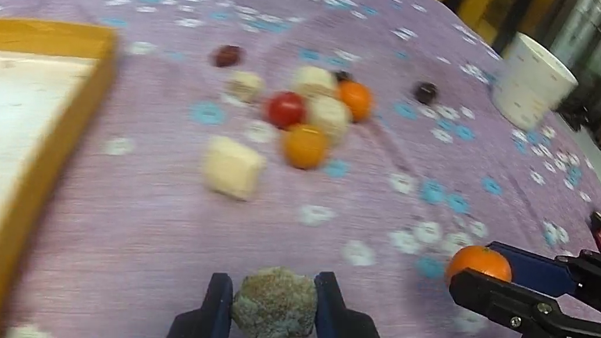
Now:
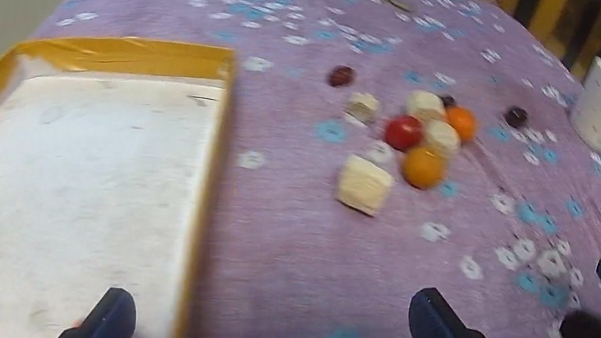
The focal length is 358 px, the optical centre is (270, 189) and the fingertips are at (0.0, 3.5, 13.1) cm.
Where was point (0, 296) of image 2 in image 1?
out of view
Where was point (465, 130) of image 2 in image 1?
[358, 105]
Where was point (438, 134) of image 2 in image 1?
[323, 110]
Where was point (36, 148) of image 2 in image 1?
out of view
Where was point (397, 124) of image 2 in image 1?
[278, 102]
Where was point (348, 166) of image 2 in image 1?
[214, 147]
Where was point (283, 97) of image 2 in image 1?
[162, 80]
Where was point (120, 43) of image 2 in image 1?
[21, 25]
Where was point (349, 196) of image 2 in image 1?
[212, 179]
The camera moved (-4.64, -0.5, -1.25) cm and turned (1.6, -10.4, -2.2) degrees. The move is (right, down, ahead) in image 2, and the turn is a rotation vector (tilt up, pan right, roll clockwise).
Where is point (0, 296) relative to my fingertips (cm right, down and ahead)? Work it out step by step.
In image 1: out of view, so can't triangulate
Depth: about 16.2 cm
Right of the camera: about -16.2 cm
Down from the camera: about 6.4 cm
From the fingertips = (right, down, depth) - fingertips = (-16.2, 6.4, 16.2) - (0.0, 3.5, 13.1) = (-16.2, 2.9, 3.1) cm
Would the fingertips close on that exact spot? no
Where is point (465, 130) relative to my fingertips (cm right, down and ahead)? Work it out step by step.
In image 1: (358, 105)
Lens distortion: too large to triangulate
Depth: about 27.6 cm
Right of the camera: about 17.0 cm
Down from the camera: about -5.2 cm
From the fingertips = (right, down, depth) - fingertips = (17.0, -5.2, 27.6) - (0.0, 3.5, 13.1) = (17.0, -8.7, 14.5) cm
Would the fingertips close on that exact spot? no
